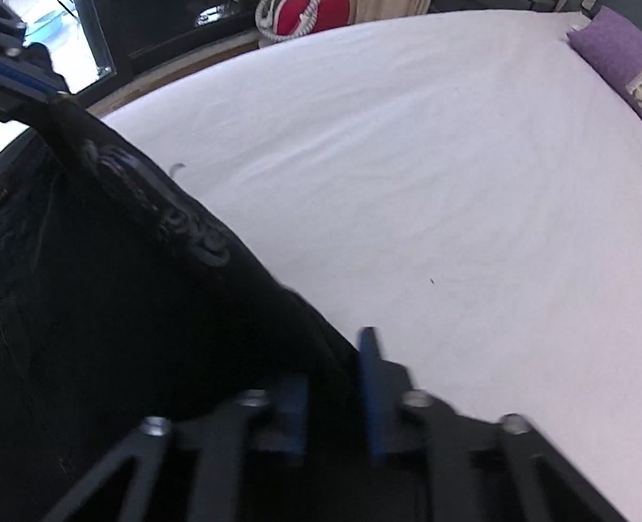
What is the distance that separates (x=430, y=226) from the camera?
0.227m

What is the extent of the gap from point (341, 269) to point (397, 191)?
0.076 m

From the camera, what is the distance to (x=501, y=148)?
270 mm

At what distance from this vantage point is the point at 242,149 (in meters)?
0.234

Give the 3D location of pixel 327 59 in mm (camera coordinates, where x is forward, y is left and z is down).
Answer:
(287, -5, -203)

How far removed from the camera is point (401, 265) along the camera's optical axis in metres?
0.214

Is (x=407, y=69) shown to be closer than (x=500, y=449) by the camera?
No

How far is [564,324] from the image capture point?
0.211 m

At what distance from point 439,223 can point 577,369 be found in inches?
6.77

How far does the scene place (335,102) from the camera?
263 millimetres

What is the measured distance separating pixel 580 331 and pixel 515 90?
294 mm

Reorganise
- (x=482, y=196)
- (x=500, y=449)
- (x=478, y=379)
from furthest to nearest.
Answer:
(x=482, y=196)
(x=478, y=379)
(x=500, y=449)

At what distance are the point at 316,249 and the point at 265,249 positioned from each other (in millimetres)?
33

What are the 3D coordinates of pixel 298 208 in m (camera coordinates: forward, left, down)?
(0.221, 0.015, -0.036)

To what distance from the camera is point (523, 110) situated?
0.304 metres

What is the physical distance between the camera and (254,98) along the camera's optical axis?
0.836 feet

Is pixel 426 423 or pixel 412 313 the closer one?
pixel 426 423

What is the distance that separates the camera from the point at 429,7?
1130 millimetres

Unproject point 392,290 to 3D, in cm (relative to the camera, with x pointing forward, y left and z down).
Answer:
(20.7, -4.6, 1.9)

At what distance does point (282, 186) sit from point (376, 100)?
0.129 metres

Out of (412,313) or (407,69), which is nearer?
(412,313)

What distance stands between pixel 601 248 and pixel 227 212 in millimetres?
350

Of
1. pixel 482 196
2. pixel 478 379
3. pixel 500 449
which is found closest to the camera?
pixel 500 449
